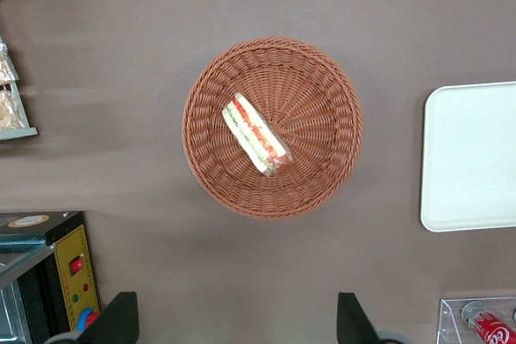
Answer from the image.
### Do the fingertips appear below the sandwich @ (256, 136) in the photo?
Yes.

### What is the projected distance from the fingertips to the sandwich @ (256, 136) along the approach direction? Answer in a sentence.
Moving straight along its axis, the tool tip reaches the level of the sandwich @ (256, 136) after 0.364 m.

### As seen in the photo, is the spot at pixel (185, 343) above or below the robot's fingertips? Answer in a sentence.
The spot at pixel (185, 343) appears below the robot's fingertips in the photo.

